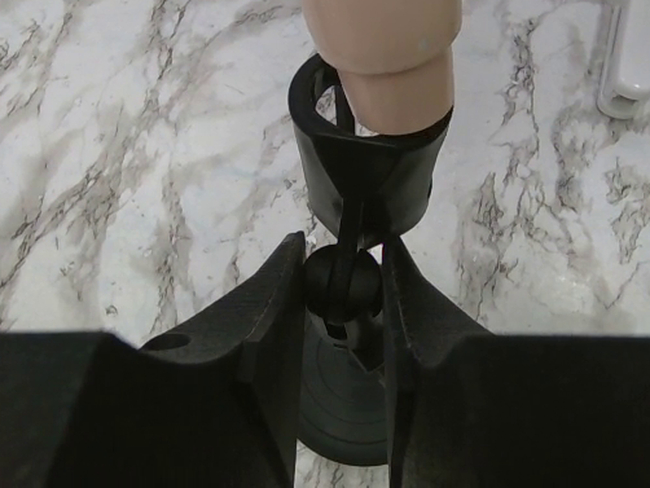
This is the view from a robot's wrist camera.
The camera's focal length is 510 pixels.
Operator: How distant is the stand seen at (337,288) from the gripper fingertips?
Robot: Approx. 19 millimeters.
